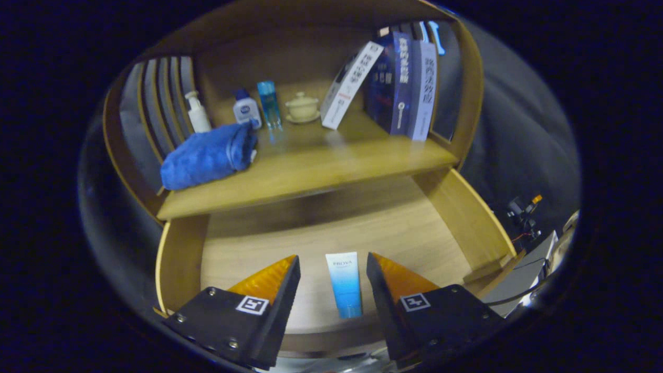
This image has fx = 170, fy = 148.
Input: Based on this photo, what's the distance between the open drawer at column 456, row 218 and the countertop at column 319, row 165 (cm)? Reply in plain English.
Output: A straight line from the open drawer at column 456, row 218 to the countertop at column 319, row 165 would be 26.1 centimetres long.
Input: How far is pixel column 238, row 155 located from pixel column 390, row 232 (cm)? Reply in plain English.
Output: As the crow flies, pixel column 238, row 155 to pixel column 390, row 232 is 28.8 centimetres.
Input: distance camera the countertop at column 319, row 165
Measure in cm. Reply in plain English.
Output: The distance between the lens and the countertop at column 319, row 165 is 24.4 centimetres.
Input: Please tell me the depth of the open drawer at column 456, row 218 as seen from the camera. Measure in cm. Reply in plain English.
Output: From the lens, the open drawer at column 456, row 218 is about 24.6 centimetres away.
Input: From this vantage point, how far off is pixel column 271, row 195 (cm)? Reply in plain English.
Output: Seen from the camera, pixel column 271, row 195 lies at a depth of 20.1 centimetres.
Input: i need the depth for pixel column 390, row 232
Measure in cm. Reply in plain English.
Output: The camera sees pixel column 390, row 232 at a depth of 28.1 centimetres.
